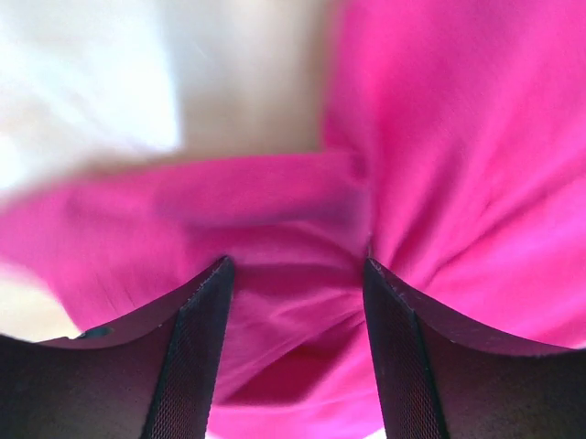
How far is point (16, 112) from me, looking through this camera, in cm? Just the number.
11.8
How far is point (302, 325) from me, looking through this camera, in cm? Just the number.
16.4
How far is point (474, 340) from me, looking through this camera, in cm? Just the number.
7.0
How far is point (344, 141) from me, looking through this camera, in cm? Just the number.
13.2
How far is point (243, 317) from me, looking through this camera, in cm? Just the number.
15.9
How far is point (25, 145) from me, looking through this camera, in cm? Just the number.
12.3
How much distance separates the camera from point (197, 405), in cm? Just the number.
10.0
